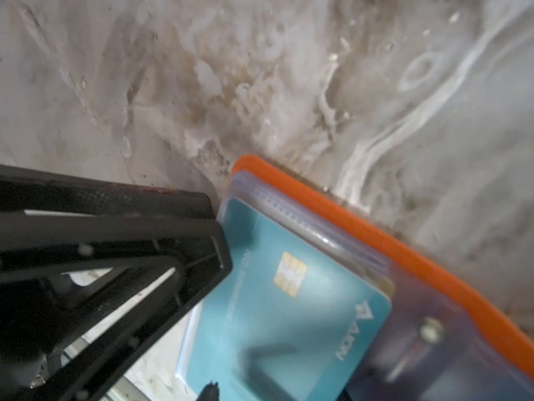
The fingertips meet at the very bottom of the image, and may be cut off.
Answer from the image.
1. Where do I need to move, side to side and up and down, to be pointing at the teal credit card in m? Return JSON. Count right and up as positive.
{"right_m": 0.01, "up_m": 0.03}
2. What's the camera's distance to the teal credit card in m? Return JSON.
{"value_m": 0.08}
